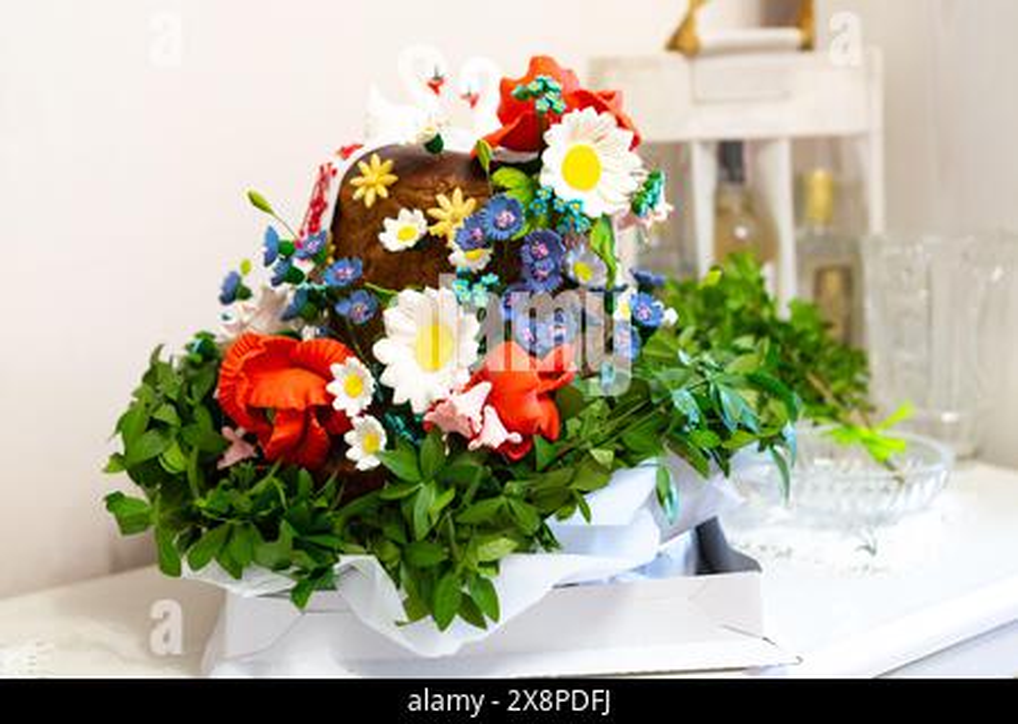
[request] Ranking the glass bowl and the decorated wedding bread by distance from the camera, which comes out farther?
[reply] glass bowl
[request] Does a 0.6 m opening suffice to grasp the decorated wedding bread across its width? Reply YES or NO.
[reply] YES
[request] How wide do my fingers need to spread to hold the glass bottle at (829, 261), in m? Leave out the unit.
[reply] 0.06
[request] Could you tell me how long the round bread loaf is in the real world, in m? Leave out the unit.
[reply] 0.25
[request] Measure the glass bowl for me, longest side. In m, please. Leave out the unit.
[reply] 0.17
